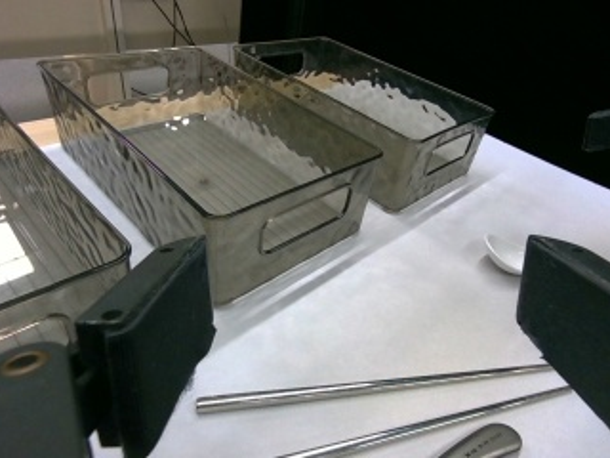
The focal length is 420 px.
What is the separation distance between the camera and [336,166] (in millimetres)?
353

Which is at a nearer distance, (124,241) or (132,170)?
(124,241)

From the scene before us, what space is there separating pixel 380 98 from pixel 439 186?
0.534 feet

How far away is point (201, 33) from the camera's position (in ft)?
4.389

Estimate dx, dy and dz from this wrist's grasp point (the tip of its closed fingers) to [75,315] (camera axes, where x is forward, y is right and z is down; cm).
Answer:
(7.9, -12.0, 3.1)

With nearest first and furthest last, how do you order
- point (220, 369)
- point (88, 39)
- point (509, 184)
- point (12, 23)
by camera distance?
point (220, 369)
point (509, 184)
point (12, 23)
point (88, 39)

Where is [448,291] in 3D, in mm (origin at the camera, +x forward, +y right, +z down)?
(313, 112, 48)

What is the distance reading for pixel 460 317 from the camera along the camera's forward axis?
293mm

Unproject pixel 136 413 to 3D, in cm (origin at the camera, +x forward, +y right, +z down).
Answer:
(6.7, -2.7, 2.9)

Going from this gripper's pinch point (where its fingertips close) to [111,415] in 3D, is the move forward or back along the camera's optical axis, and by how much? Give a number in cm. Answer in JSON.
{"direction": "back", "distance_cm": 4.5}

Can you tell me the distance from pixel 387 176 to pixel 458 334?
0.503 ft

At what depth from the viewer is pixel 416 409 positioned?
23.3 cm

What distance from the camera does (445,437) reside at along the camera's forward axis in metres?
0.222

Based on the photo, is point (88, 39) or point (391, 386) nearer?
point (391, 386)

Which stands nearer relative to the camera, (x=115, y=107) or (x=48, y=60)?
(x=48, y=60)

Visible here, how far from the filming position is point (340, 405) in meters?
0.231

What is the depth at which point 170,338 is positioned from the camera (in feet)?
0.252

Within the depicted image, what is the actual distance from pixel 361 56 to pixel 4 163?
15.62 inches

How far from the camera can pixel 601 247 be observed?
0.386 meters

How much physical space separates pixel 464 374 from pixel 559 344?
19.2cm

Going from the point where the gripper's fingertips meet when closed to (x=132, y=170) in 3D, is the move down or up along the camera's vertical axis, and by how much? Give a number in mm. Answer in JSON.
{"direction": "up", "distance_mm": 47}

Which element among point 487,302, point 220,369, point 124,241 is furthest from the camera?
point 487,302

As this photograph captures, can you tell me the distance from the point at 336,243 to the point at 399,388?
129 millimetres

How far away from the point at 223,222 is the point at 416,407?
0.152m

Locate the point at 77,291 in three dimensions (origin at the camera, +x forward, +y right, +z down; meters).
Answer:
(0.184, -0.097, 0.027)

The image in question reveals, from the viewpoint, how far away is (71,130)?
35.8cm

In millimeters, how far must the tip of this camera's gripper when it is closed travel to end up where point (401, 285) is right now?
210
